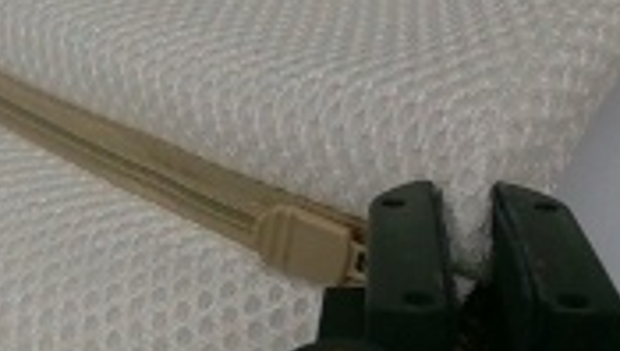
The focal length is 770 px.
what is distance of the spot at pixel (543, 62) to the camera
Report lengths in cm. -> The camera sees the spot at pixel (543, 62) at a depth of 13 cm.
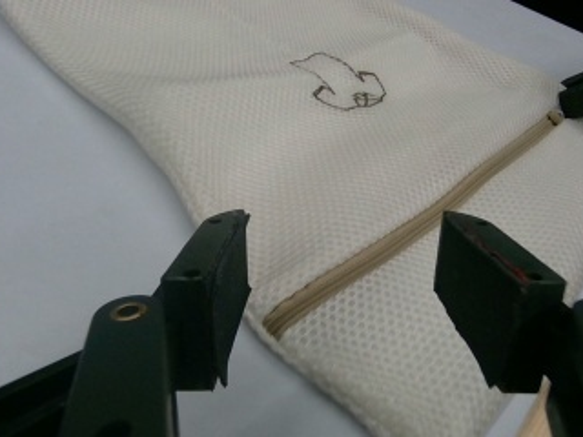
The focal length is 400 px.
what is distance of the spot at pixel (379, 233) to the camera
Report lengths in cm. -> The camera sees the spot at pixel (379, 233) at a depth of 20 cm.
